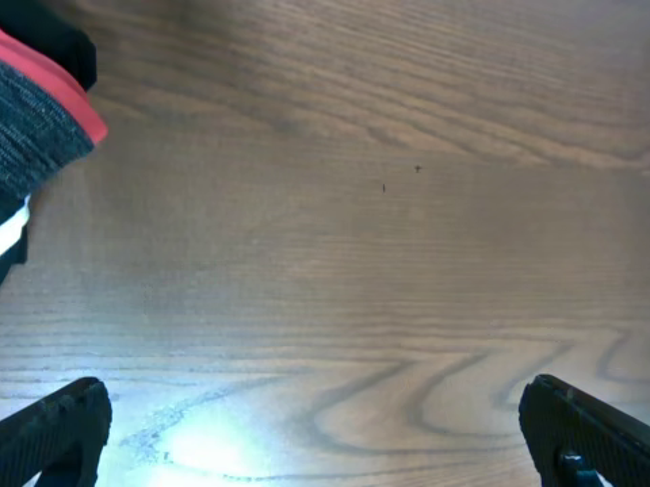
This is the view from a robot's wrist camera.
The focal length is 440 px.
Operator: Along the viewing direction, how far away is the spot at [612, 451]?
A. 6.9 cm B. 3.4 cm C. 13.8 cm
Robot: A
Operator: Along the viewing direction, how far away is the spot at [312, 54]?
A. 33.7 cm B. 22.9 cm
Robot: A
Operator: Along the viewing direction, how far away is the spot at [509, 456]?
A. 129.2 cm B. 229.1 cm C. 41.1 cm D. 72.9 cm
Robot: C
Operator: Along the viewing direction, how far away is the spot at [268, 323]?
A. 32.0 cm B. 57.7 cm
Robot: A
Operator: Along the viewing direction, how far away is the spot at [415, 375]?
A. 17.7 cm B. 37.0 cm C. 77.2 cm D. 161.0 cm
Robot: B
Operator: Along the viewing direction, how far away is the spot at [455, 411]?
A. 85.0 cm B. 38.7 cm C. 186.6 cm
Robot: B
